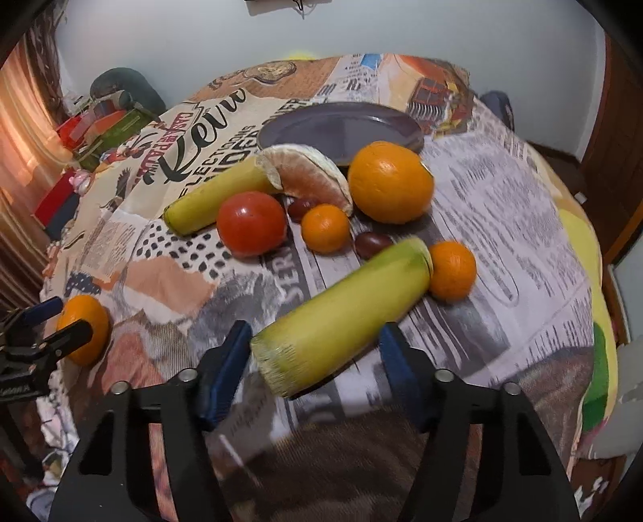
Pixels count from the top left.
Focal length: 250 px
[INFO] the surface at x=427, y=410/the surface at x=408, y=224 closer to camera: The surface at x=427, y=410
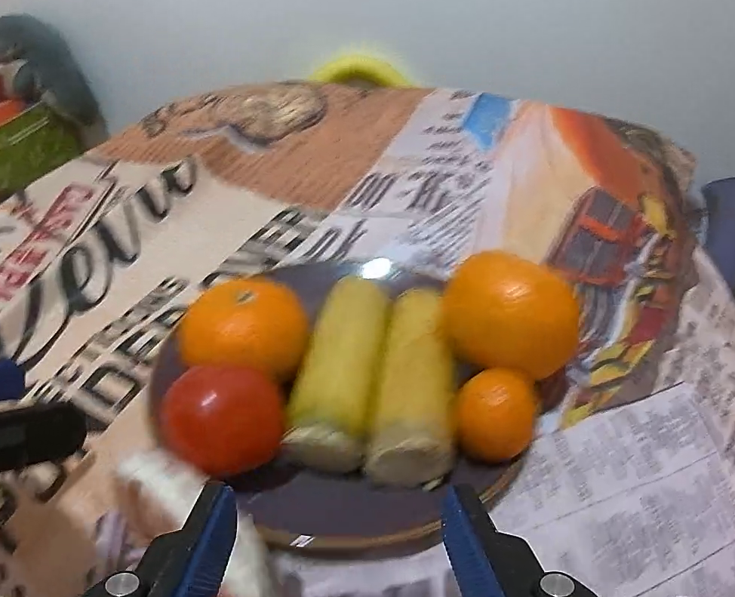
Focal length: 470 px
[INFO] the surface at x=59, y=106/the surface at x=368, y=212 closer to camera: The surface at x=368, y=212
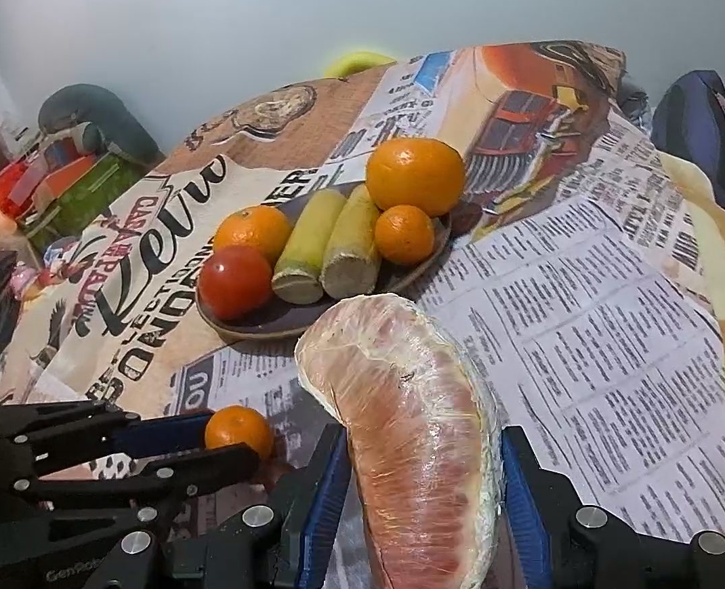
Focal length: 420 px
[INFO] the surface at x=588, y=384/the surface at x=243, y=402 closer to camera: The surface at x=588, y=384
